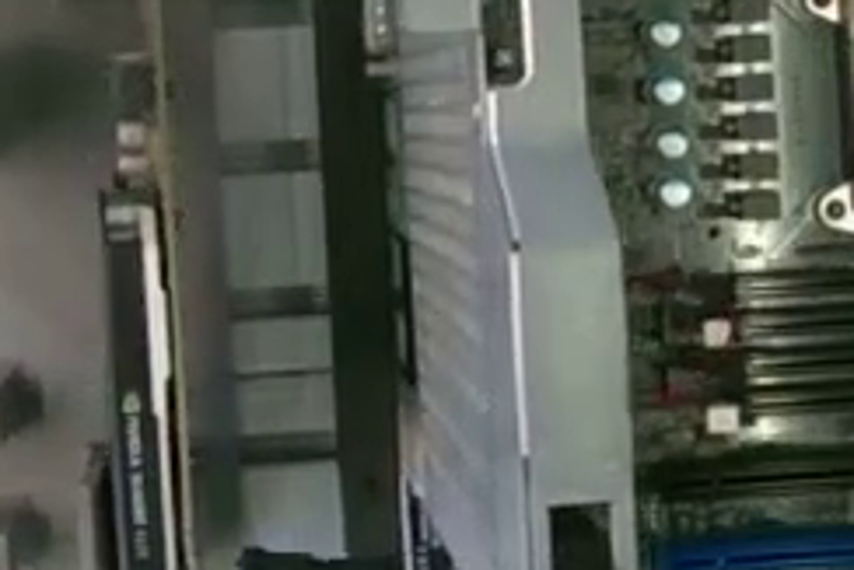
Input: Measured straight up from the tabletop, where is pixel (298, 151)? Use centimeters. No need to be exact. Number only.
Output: 0
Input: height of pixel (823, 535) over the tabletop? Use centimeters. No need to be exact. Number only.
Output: 2
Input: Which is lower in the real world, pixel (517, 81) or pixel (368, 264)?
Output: pixel (368, 264)
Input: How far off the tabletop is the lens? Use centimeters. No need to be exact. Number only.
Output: 38
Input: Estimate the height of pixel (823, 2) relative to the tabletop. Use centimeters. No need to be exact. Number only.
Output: 2
